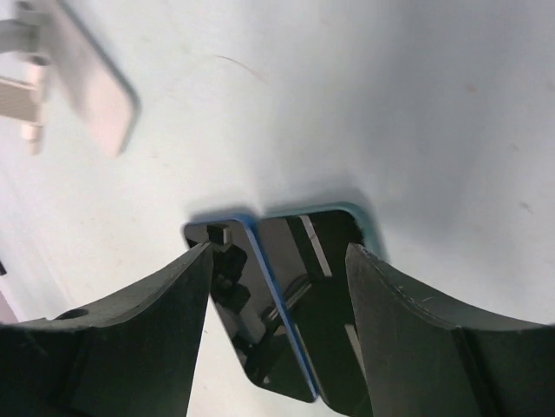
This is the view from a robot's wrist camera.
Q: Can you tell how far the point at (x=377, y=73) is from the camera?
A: approx. 0.139 m
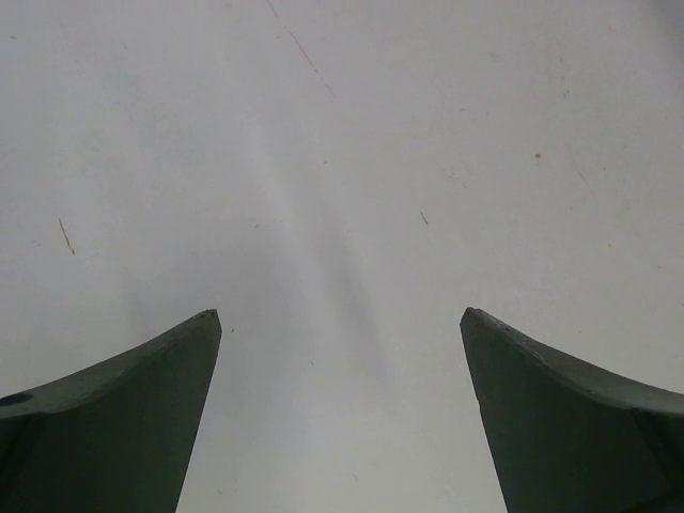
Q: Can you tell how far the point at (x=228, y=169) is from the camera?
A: approx. 0.295 m
